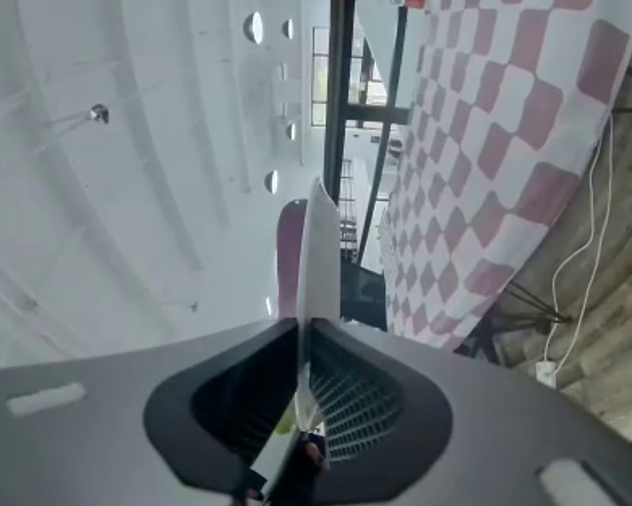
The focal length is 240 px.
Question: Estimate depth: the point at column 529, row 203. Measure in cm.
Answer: approx. 28.1 centimeters

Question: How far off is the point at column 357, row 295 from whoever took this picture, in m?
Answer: approx. 1.411 meters

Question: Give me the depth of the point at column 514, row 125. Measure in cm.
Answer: approx. 27.7 centimeters

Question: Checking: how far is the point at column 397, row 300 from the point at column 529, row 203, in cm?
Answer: approx. 63.4 centimeters

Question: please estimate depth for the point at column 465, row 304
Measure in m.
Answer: approx. 0.467 meters

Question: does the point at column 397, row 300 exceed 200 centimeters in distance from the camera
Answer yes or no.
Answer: no

